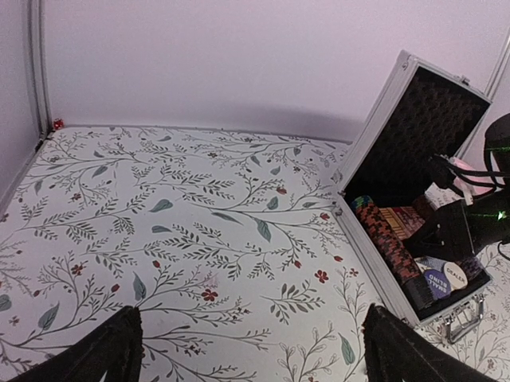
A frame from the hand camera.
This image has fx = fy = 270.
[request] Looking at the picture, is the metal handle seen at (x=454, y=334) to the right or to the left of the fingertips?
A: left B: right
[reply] B
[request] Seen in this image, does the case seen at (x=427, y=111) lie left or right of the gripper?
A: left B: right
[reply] B
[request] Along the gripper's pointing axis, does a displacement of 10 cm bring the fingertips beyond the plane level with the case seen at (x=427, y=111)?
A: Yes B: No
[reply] B
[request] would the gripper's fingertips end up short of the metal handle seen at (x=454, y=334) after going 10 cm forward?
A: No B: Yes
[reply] A
